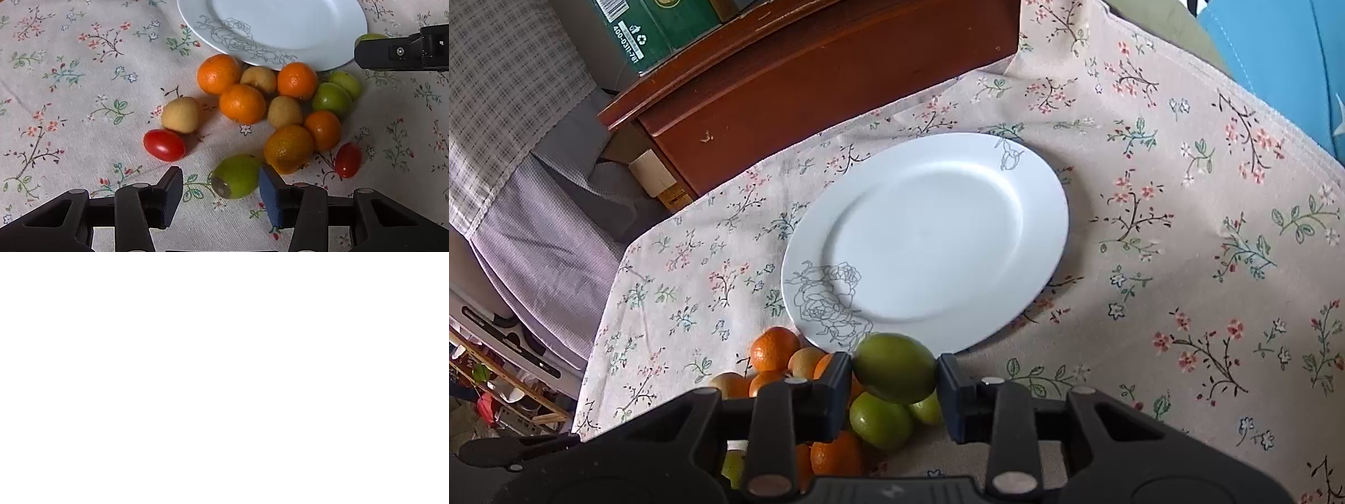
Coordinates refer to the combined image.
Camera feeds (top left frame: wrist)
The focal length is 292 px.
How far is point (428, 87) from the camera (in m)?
0.260
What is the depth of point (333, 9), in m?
0.307
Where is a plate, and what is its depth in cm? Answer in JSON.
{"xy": [273, 9], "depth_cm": 29.8}
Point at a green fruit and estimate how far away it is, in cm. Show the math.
Position in the image: (236, 176)
Edges: (231, 199), (238, 154)
Size in the image = √((238 - 231)² + (199 - 154)²) = 46 px
True size ≈ 2.9 cm
Depth = focal length · true size / size in the image = 292 · 2.9 / 46 = 18.4 cm
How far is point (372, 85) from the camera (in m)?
0.254
